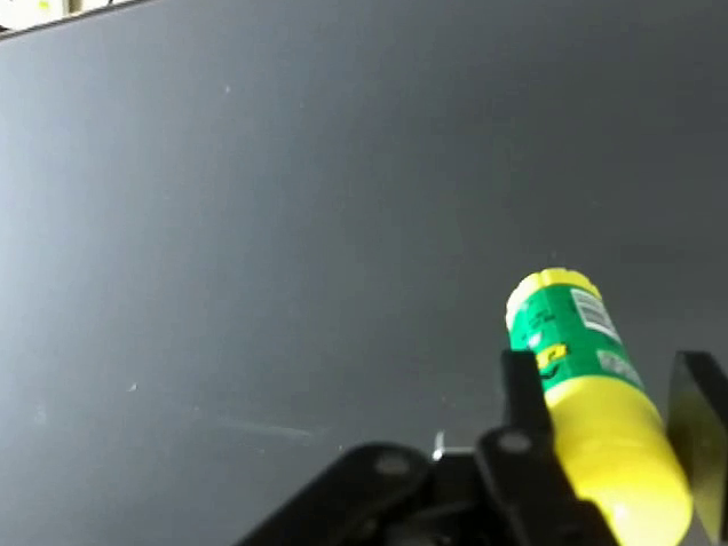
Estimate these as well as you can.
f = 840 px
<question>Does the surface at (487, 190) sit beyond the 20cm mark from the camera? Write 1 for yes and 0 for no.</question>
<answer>1</answer>
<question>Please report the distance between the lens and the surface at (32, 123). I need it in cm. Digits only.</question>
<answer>29.5</answer>
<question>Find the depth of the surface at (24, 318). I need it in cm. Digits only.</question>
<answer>32.6</answer>
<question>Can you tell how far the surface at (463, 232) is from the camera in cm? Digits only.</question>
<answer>29.7</answer>
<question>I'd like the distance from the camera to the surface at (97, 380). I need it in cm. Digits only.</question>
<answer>33.5</answer>
